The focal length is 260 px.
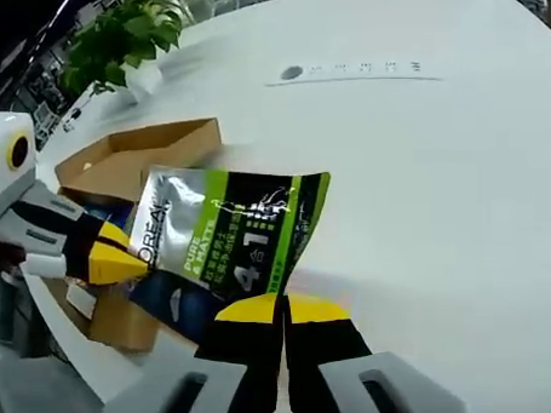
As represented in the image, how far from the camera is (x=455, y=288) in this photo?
0.563ft

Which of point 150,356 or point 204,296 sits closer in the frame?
point 204,296

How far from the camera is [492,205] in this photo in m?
0.186

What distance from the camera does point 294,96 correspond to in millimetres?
362

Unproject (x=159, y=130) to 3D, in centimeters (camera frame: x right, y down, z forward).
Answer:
(-19.1, -12.1, 37.2)

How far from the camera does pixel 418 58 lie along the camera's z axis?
12.38 inches

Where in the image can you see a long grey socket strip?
[360, 70]

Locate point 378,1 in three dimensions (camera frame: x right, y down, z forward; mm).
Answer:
(271, -531, 469)

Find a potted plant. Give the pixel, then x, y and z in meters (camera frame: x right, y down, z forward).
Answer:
(118, 39), at (-0.379, -0.381, 0.420)

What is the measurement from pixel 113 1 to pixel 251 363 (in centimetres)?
697.4

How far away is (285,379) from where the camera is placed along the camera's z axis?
187mm

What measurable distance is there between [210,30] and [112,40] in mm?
433

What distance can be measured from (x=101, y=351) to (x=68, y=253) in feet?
0.799

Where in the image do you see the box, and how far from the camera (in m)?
[124,165], 0.359 m

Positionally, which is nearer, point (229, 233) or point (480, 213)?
point (229, 233)

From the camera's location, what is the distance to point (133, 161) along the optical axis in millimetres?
366

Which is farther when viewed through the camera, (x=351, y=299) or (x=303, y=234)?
(x=351, y=299)

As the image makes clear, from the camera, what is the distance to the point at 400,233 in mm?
215

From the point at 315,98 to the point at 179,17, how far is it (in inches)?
20.64

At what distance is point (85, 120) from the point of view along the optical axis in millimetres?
806
